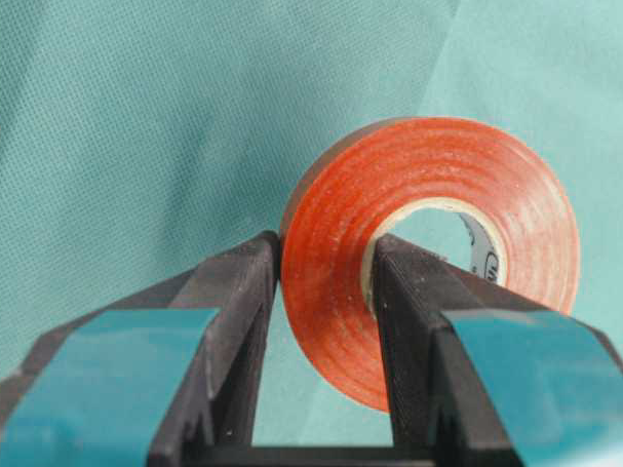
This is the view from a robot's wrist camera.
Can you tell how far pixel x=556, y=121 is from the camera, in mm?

It's about 245 mm away.

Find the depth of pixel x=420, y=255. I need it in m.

Roughly 0.137 m.

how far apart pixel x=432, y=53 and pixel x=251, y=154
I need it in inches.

About 2.9 in, straight-line.

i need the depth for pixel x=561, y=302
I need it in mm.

155 mm from the camera.

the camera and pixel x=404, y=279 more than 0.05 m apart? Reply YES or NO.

YES

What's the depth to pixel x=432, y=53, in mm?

Close to 228 mm.

